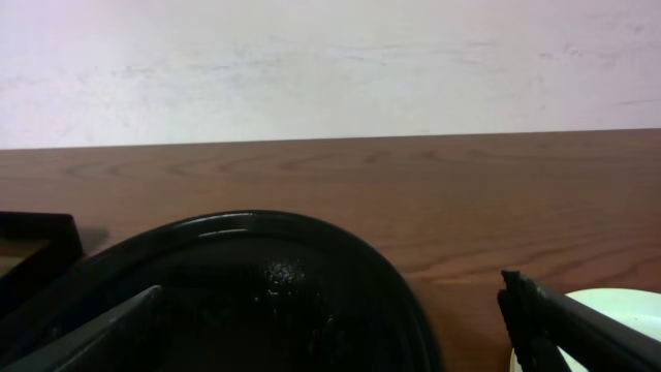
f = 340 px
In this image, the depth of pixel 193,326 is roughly 28.3 cm.
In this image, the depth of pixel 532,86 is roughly 55.6 cm.
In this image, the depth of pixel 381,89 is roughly 56.7 cm.
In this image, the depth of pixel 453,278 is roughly 31.7 cm.
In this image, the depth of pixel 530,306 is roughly 8.2 cm.
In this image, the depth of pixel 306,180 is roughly 49.3 cm.
